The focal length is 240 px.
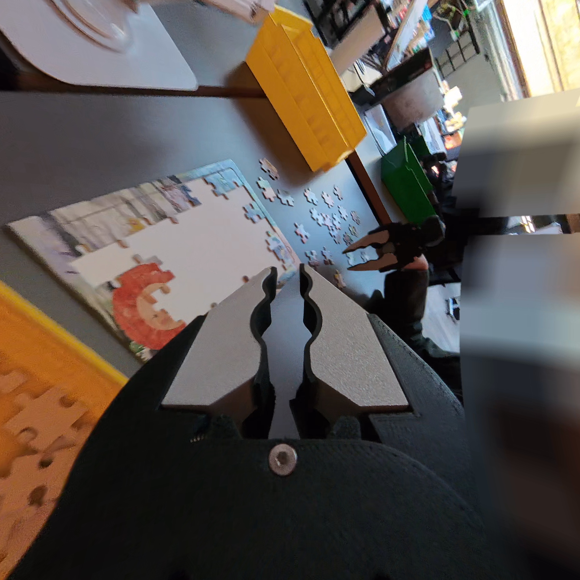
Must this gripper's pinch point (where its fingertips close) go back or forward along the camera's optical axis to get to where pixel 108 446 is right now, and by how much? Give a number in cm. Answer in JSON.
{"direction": "back", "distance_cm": 9.7}

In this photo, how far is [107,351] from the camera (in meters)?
0.22

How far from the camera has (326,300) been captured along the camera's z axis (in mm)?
103

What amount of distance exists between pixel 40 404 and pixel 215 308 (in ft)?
0.64

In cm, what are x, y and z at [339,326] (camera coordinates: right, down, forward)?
(1.8, 1.3, 8.9)

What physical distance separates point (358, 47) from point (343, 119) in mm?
302

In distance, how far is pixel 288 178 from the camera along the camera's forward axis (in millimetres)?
513

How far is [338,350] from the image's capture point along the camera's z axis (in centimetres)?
8.0

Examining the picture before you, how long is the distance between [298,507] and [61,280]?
265 millimetres

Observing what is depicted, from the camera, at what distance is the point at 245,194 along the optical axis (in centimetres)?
40.5

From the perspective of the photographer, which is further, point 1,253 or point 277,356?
point 277,356

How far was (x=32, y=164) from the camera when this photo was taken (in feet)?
0.72

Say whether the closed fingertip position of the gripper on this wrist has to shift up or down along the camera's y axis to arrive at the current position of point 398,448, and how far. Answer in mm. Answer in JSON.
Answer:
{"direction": "down", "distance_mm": 50}

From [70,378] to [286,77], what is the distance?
61.2cm

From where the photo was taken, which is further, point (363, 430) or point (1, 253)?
point (1, 253)

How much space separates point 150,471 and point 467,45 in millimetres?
7163

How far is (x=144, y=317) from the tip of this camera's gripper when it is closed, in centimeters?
18.2

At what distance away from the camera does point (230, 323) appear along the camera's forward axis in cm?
9.2

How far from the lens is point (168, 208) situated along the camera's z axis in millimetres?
300

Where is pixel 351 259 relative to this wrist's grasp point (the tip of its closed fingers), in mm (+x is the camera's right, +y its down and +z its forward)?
(156, -64, 465)

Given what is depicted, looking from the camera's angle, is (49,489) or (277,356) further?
(277,356)

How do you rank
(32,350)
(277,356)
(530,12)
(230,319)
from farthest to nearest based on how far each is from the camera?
(530,12) > (277,356) > (32,350) > (230,319)

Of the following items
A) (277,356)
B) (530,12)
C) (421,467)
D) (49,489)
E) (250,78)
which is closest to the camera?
(421,467)

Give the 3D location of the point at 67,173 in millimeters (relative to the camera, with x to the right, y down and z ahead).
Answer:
(-216, -113, 236)

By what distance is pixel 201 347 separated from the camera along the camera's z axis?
0.08 m

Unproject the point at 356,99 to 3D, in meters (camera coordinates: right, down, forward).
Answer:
(0.256, -0.741, 0.946)

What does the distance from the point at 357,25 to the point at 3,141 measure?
0.94 meters
